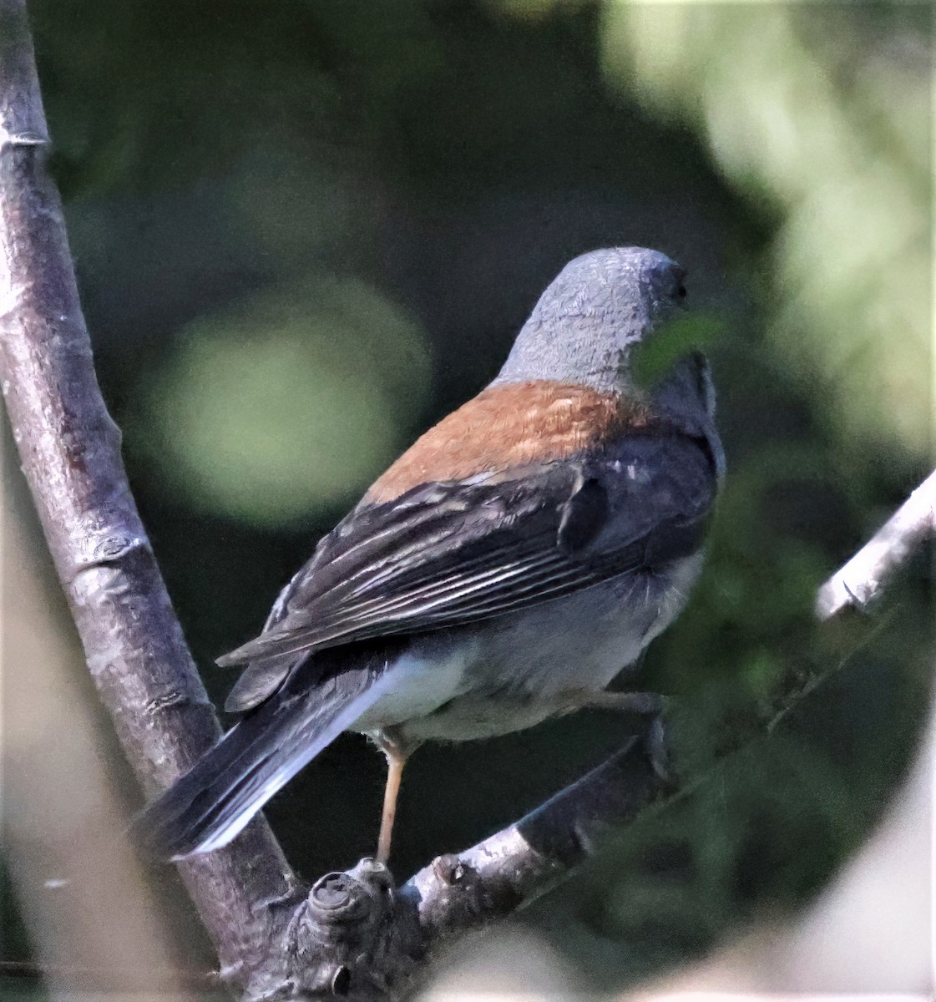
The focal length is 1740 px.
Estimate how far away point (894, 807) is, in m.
0.284
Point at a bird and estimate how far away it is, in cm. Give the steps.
Location: (485, 562)
Endpoints: (184, 857), (695, 351)
Span in the image = sqrt((695 - 184)^2 + (857 - 351)^2) = 719 px
Physical span: about 11.8 cm
Distance from the camera = focal length * physical span / span in the image = 1740 * 11.8 / 719 = 28.6 cm
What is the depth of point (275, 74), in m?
0.293
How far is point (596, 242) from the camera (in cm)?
30.4
